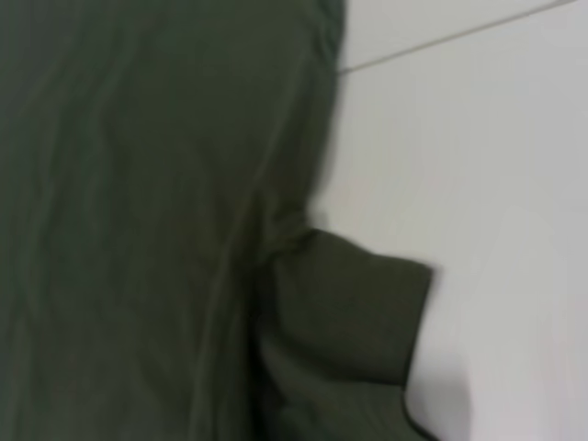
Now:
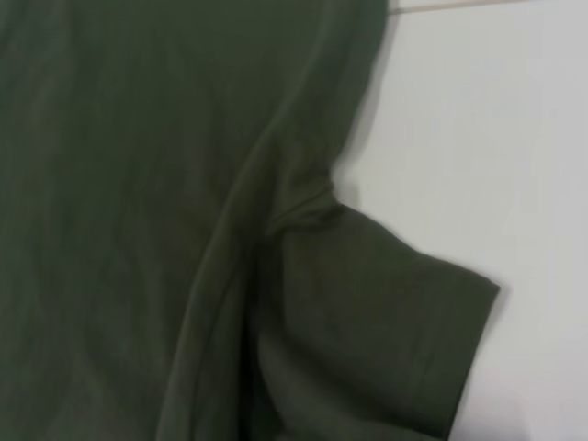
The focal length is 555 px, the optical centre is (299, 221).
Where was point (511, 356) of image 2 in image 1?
[446, 320]
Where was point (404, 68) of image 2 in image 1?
[353, 115]
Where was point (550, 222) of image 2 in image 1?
[469, 214]
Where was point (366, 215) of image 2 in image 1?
[334, 233]
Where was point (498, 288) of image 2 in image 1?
[433, 270]
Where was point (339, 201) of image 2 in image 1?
[312, 227]
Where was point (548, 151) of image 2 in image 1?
[463, 160]
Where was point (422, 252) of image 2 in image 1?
[376, 253]
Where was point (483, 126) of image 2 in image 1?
[414, 149]
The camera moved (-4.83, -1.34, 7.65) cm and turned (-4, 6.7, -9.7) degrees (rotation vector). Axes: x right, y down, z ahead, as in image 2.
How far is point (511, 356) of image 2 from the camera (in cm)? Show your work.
Same point in image 1: (446, 320)
Lens distortion: small
Corrected for the turn = (446, 320) rotated by (4, -6.7, 9.7) degrees = (363, 296)
Shift in x = 363 − 511 = -148 px
Pixels from centre = 363 − 299 = 64 px
Depth = (focal length × move right − pixels from centre × move ahead) ÷ shift = (555 × (-4.83) − 64 × 7.65) ÷ (-148) = (-2680.65 − 489.6) ÷ (-148) = -3170.25 ÷ (-148) = 21.4 cm
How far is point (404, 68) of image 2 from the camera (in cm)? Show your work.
Same point in image 1: (353, 115)
Lens distortion: small
Corrected for the turn = (353, 115) rotated by (4, -6.7, 9.7) degrees = (309, 80)
Shift in x = 309 − 404 = -95 px
Pixels from centre = 309 − 299 = 10 px
Depth = (focal length × move right − pixels from centre × move ahead) ÷ shift = (555 × (-4.83) − 10 × 7.65) ÷ (-95) = (-2680.65 − 76.5) ÷ (-95) = -2757.15 ÷ (-95) = 29.0 cm
